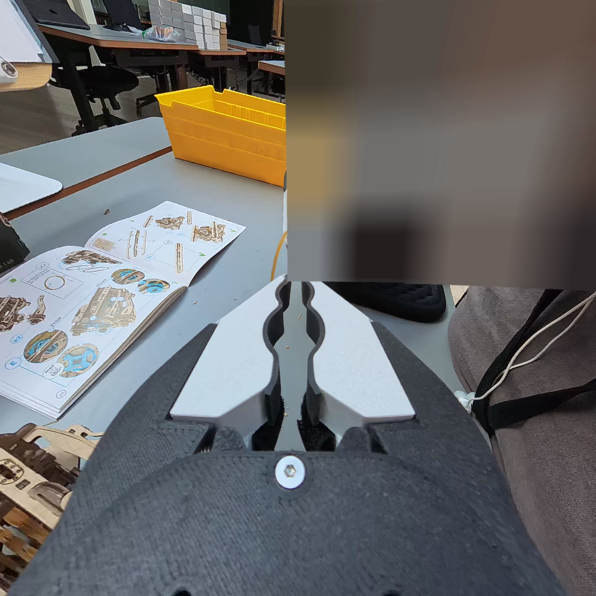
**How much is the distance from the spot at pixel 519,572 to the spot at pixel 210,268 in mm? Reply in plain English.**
Straight-line distance, the spot at pixel 519,572 to the spot at pixel 210,268: 321 millimetres.

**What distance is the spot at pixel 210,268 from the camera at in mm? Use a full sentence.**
From the lens, the spot at pixel 210,268 is about 315 millimetres away.

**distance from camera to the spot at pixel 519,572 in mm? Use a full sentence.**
The camera sees the spot at pixel 519,572 at a depth of 41 millimetres.

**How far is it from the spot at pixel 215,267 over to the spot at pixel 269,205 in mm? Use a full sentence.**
The straight-line distance between the spot at pixel 215,267 and the spot at pixel 269,205 is 190 millimetres.

